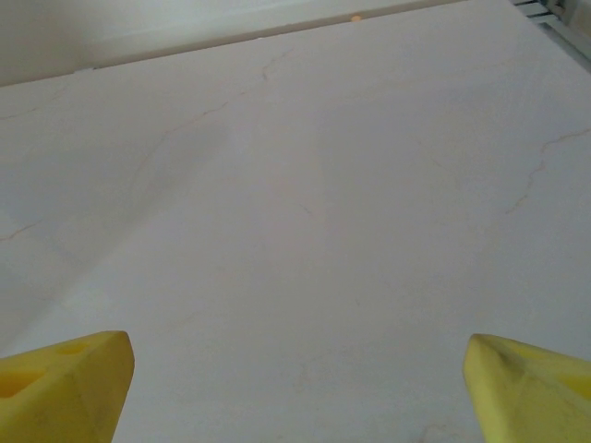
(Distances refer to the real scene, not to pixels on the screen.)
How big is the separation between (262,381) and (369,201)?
118 millimetres

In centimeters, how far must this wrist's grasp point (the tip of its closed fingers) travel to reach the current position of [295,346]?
8.3

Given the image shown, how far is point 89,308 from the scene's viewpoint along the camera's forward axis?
20.3 cm

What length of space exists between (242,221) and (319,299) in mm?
72

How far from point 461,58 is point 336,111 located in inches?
4.73

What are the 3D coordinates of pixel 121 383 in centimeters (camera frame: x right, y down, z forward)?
(-4.3, 4.1, 9.0)

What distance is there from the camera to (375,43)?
0.338 meters

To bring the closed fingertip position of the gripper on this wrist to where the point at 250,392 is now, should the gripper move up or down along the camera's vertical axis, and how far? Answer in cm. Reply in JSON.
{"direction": "down", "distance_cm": 4.4}

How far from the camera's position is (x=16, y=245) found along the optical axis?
0.243 meters

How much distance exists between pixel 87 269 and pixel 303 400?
15.4 centimetres

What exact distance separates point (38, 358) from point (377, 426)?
0.126m

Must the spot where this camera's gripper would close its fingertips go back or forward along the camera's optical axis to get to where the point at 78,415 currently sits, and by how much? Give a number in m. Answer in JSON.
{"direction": "back", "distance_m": 0.020}

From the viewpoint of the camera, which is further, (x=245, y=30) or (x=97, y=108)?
(x=245, y=30)

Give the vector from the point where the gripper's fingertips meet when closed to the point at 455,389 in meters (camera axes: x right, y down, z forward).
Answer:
(0.067, 0.037, 0.057)

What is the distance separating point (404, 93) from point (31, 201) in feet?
0.969

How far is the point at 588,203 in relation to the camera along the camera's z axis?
0.647 feet

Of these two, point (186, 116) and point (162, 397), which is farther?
point (186, 116)

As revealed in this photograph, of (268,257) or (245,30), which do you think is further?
(245,30)

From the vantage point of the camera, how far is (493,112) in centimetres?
25.5

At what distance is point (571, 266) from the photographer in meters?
0.177

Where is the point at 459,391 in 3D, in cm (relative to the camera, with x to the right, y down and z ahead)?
(6.9, 7.1, 15.1)

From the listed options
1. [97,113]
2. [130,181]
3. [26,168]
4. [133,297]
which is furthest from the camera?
[97,113]

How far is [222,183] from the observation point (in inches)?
9.85

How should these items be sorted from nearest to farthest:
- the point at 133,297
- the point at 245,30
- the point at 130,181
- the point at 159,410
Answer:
the point at 159,410, the point at 133,297, the point at 130,181, the point at 245,30

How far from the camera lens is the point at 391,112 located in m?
0.271

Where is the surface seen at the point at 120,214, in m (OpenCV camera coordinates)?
(-0.118, -0.005, 0.246)

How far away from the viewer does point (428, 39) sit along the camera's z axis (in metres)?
0.328
